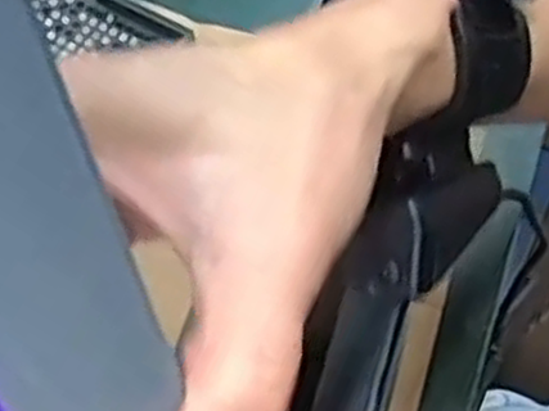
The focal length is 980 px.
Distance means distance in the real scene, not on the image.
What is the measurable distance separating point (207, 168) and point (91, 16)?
289 mm

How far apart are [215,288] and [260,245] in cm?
1.3

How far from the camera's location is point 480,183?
31.7cm

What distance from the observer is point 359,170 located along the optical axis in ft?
0.699

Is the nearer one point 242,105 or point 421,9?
point 242,105

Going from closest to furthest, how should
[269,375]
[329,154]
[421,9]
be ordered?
[269,375]
[329,154]
[421,9]

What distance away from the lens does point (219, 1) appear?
0.507 metres

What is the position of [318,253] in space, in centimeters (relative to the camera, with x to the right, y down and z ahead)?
(0.9, 1.0, 20.2)

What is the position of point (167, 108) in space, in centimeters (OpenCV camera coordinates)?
(-2.3, -2.1, 20.6)

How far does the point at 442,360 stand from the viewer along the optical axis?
41.4cm

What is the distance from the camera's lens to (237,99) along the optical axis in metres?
0.212

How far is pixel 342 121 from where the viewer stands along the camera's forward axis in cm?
21.4

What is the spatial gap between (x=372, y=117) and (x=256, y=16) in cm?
29.6

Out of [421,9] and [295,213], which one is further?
[421,9]

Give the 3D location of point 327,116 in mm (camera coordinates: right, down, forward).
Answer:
(12, -20, 214)

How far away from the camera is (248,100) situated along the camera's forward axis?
213mm

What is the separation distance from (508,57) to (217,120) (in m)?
0.114

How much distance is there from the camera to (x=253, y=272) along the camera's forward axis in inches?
7.79

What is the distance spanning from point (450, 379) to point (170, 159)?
242 millimetres

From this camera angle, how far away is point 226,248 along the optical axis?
0.200 m

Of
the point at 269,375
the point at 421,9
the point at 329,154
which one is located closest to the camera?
the point at 269,375

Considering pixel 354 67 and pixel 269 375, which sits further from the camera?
pixel 354 67

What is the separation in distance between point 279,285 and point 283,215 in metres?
0.015
